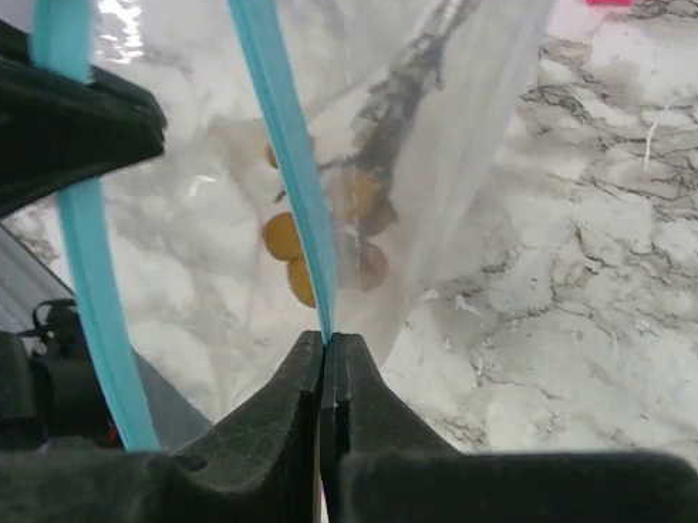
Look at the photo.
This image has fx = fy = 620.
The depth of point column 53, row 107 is 15.1 cm.
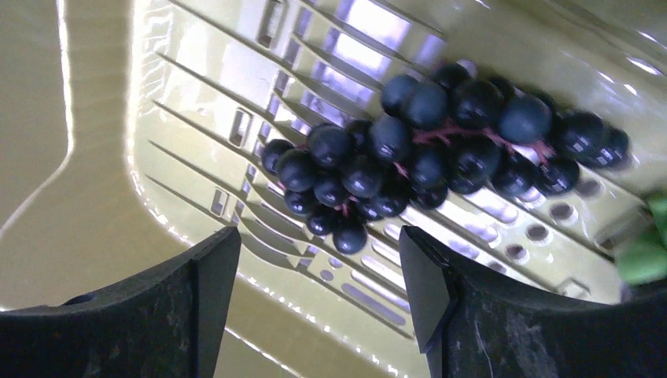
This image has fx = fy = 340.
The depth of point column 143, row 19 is 17.4 cm.
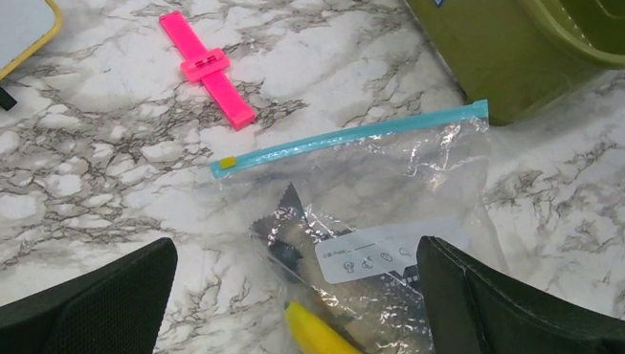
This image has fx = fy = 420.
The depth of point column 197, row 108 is 44.4 cm.
